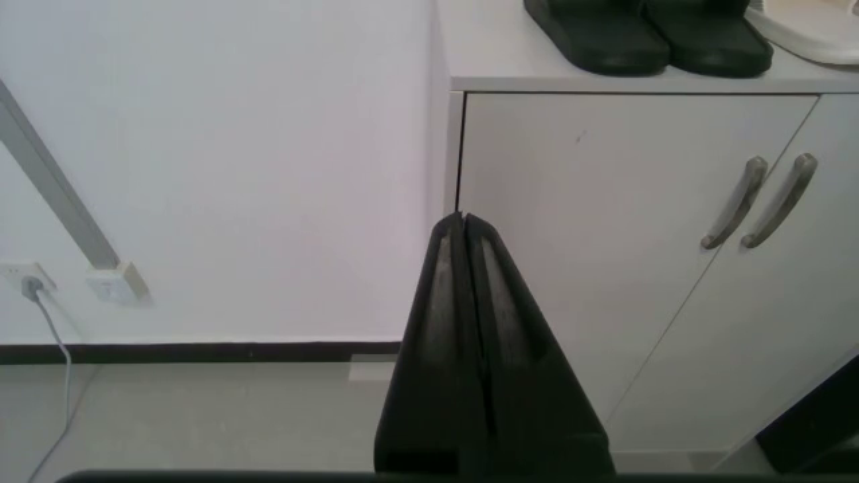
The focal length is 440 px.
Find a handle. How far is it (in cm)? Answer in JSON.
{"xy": [807, 163], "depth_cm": 29.6}
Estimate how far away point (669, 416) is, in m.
0.579
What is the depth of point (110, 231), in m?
0.635
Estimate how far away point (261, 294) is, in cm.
73.4
